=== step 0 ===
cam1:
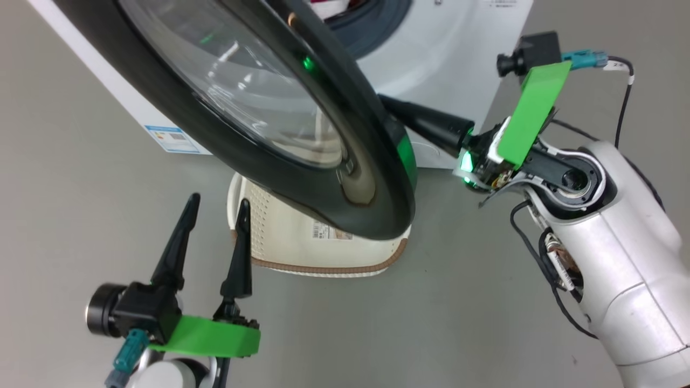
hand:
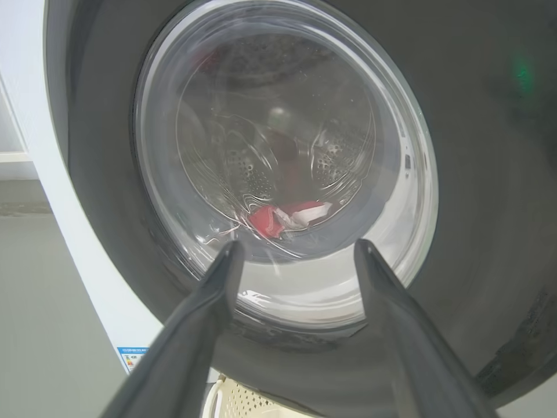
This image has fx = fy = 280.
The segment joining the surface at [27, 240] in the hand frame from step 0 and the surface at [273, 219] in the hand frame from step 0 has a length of 122.7 centimetres.
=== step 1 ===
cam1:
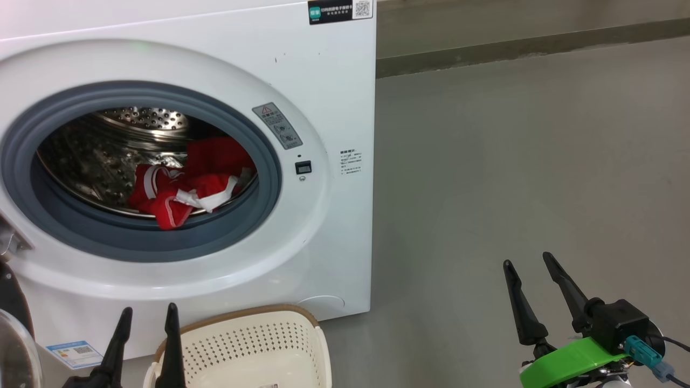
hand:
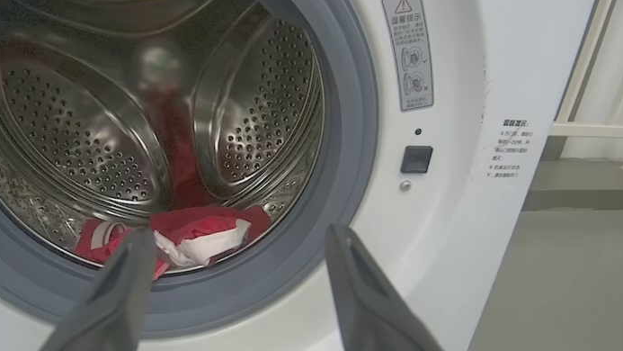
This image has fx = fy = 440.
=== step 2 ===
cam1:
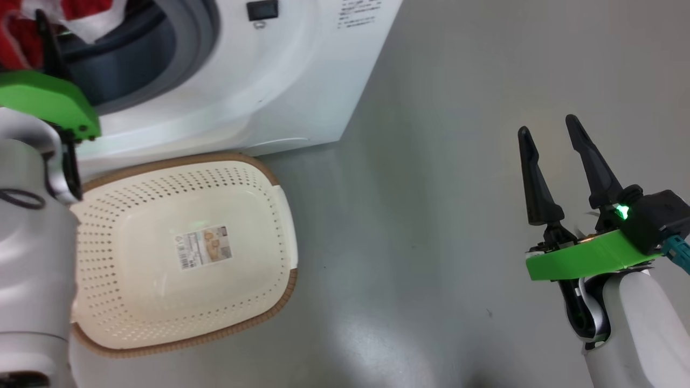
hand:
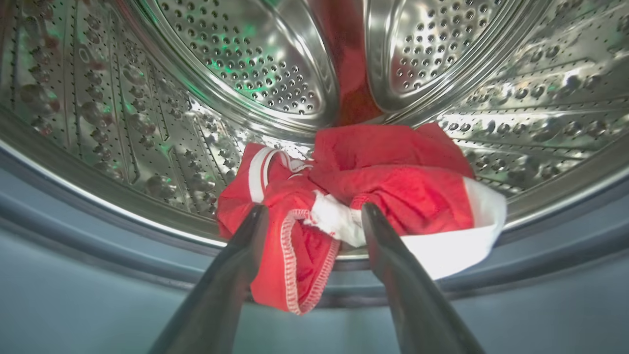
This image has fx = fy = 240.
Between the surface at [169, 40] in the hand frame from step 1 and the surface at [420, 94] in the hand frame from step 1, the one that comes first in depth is the surface at [420, 94] in the hand frame from step 1.
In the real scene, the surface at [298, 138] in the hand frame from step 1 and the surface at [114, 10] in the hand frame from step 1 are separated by 32.9 centimetres, point to point.
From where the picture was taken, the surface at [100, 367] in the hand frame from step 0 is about 63.0 centimetres away.
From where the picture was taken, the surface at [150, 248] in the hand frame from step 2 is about 14.0 centimetres away.
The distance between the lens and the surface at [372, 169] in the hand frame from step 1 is 36.0 centimetres.
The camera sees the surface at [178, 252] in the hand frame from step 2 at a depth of 14.4 centimetres.
